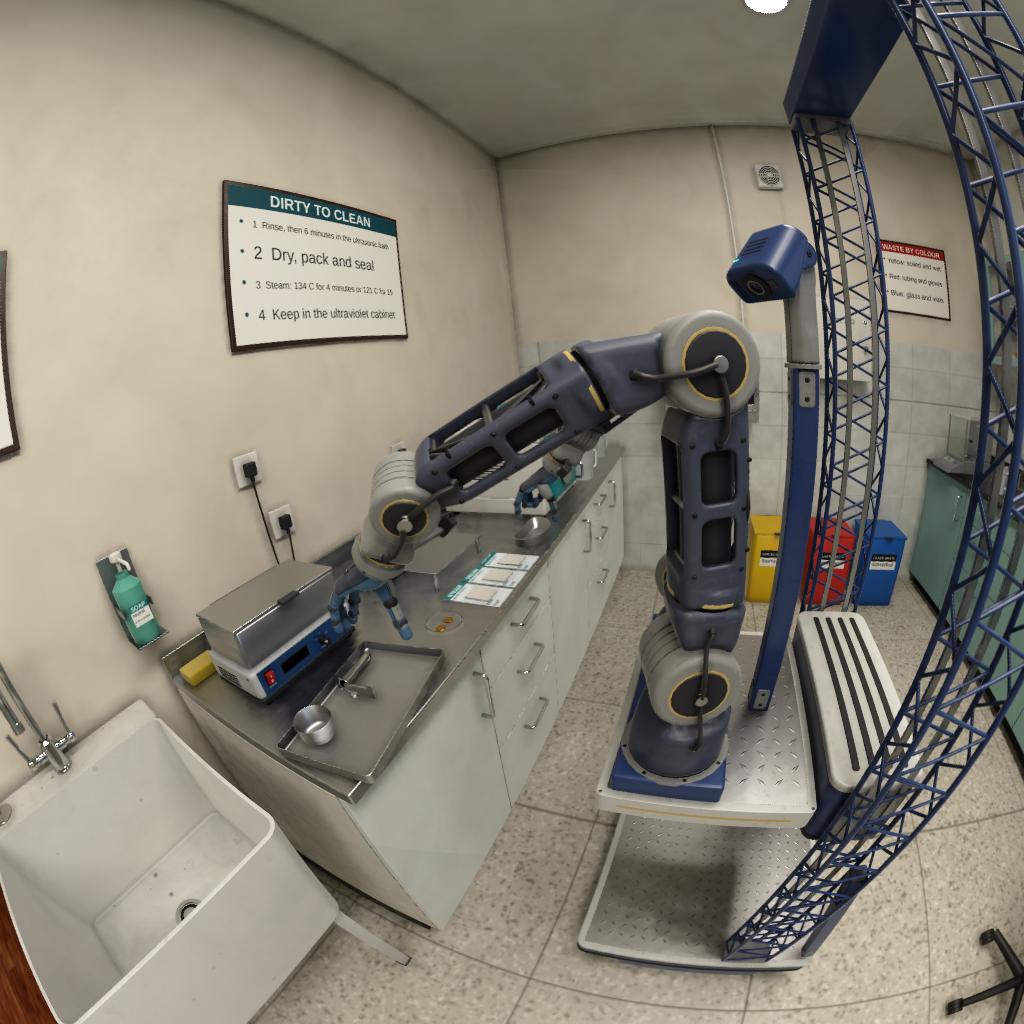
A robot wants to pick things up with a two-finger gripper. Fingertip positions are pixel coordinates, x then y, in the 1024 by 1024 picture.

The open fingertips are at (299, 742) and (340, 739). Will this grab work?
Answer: Yes

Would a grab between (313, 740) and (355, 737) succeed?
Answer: No

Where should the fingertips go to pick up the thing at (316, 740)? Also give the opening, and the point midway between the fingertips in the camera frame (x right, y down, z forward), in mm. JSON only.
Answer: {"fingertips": [[305, 751], [341, 726]], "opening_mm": 82, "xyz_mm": [-324, 391, 634]}

